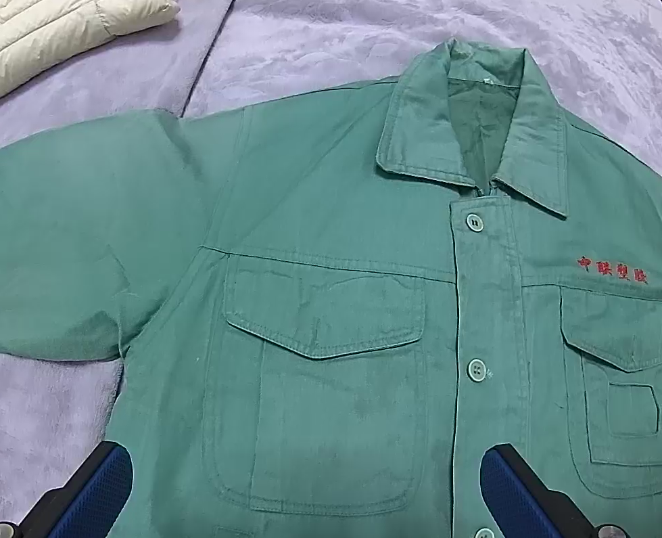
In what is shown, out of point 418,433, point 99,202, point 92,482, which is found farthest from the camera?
point 99,202

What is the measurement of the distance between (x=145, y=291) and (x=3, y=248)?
0.147 m

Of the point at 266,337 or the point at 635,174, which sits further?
the point at 635,174

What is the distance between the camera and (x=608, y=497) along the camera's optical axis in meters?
0.215

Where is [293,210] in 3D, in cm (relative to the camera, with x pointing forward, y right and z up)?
(30.3, -2.7, 4.3)

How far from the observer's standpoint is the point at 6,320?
0.242m

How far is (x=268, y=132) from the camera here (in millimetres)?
329

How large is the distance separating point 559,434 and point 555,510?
0.690ft

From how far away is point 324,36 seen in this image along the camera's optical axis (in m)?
0.386

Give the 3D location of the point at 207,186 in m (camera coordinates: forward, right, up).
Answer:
(0.303, -0.092, 0.064)

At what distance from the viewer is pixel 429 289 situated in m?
0.286

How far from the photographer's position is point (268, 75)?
36.7 centimetres

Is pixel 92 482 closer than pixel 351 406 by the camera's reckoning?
Yes

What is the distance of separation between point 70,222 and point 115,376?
130 mm

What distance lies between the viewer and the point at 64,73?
33.4 centimetres

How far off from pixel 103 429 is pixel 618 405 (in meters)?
0.373

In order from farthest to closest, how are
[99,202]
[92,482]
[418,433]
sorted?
[99,202] > [418,433] > [92,482]

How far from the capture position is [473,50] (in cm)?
35.5

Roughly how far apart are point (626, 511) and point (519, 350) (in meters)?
0.154

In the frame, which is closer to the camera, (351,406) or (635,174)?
(351,406)

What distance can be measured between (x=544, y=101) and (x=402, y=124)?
14.7cm

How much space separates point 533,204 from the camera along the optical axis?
0.321 m

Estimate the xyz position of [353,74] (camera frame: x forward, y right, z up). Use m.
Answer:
(0.365, 0.023, 0.184)
